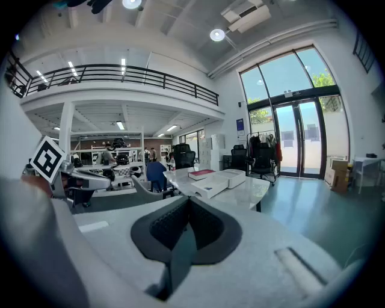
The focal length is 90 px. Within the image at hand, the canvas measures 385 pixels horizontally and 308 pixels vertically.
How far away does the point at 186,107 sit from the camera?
2769mm

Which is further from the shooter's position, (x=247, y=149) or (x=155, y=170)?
(x=247, y=149)

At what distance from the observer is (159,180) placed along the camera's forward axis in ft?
5.265

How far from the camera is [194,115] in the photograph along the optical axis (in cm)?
413.5

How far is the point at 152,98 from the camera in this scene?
214.9cm

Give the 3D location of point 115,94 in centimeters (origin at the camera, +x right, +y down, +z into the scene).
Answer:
(-185.8, -142.4, 161.0)

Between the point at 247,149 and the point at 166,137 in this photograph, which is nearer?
the point at 247,149

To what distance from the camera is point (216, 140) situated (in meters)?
3.855

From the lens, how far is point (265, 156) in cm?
230.6

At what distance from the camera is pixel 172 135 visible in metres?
5.628

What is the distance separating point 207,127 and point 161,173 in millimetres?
3789

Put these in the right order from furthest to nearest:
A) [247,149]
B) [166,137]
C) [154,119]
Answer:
[166,137] > [154,119] > [247,149]

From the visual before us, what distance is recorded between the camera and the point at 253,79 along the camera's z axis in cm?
269.5

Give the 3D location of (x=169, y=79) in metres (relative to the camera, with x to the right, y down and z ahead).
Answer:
(-0.756, -2.576, 2.622)

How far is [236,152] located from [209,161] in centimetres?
148.4

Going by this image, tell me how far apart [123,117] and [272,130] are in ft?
19.103

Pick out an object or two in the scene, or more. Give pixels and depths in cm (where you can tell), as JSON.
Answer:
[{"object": "tray", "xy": [233, 179], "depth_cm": 62.2}, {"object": "box", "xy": [210, 187]}, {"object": "worktop", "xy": [253, 192], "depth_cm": 51.9}, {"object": "book", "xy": [201, 175], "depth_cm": 89.3}]

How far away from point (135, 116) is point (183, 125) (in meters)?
2.686
